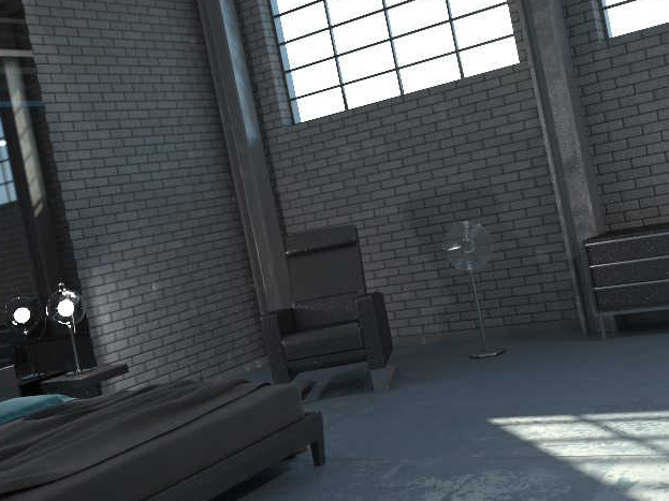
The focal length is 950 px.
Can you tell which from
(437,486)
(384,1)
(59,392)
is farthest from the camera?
(384,1)

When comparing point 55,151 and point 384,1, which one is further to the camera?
point 384,1

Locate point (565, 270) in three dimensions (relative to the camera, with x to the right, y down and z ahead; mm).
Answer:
(1700, 148, 7107)

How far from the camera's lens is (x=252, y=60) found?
27.4 feet

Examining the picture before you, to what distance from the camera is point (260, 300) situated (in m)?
8.30

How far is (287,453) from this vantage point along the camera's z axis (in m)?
4.45

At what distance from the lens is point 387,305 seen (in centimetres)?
797

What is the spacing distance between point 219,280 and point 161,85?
1.70m

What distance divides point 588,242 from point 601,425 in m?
2.22

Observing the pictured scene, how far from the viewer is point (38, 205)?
6.37 meters

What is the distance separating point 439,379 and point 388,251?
185 centimetres

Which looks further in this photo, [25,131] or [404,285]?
[404,285]

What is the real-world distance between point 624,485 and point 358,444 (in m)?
1.67

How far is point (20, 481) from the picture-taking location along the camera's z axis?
3.48 metres

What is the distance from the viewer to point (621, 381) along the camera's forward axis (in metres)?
5.23

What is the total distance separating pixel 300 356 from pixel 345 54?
298cm

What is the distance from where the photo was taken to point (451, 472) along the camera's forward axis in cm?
417

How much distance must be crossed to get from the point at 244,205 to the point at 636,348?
364 centimetres

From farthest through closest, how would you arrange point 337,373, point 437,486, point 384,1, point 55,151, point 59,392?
point 384,1 > point 337,373 > point 55,151 > point 59,392 > point 437,486

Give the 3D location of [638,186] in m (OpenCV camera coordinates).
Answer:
(2.12, -0.45, 6.73)

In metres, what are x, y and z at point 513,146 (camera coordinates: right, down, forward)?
(1.34, -0.78, 7.17)

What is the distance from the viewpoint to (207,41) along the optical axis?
26.9 feet

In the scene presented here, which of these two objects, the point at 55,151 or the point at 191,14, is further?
the point at 191,14
